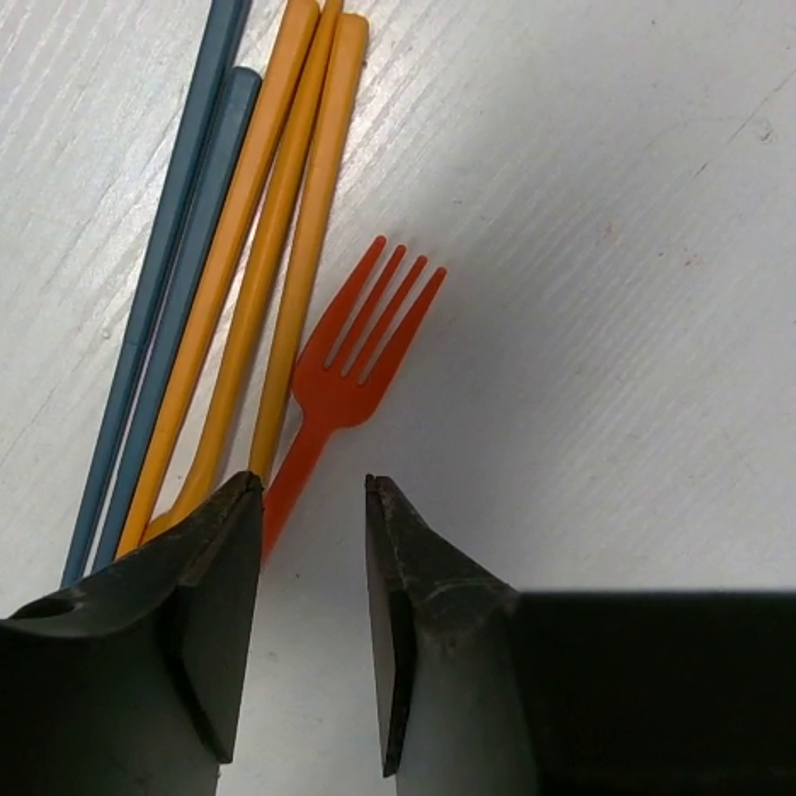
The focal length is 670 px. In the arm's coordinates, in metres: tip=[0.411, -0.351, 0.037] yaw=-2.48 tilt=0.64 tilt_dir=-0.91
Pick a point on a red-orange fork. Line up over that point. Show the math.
Red-orange fork: pixel (352, 366)
Spot straight below the gripper: (316, 459)
Offset right in the picture ~ 0.009 m
Offset up in the picture ~ 0.023 m
Picture right, in the arm's axes = (cos(yaw), sin(yaw)) = (cos(-2.48), sin(-2.48)) = (-0.789, -0.614)
Picture up, in the arm's axes = (-sin(yaw), cos(yaw)) = (0.614, -0.789)
Move = offset right * picture right + offset up * picture up = 0.009 * (-0.789, -0.614) + 0.023 * (0.614, -0.789) = (0.007, -0.024) m
Goal = tip + move = (0.411, -0.351) + (0.007, -0.024) = (0.418, -0.375) m
Length of the move = sqrt(0.007**2 + (-0.024)**2) = 0.025 m
Already lined up (within 0.02 m)? 0.025 >= 0.02, so no
